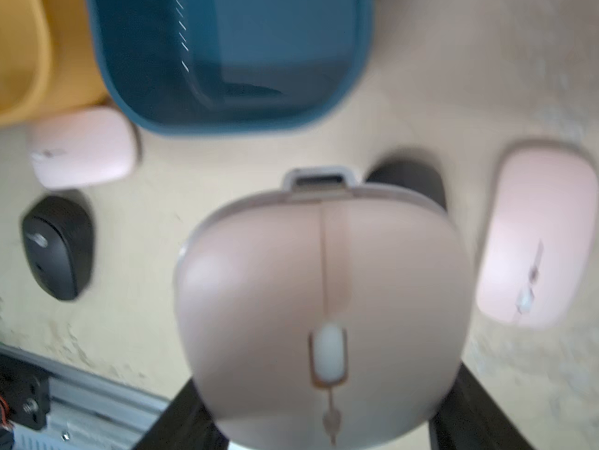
Tell me how long the black mouse seen at (57, 225) is, end to end.
(A) 4.5 centimetres
(B) 9.3 centimetres
Answer:
(B)
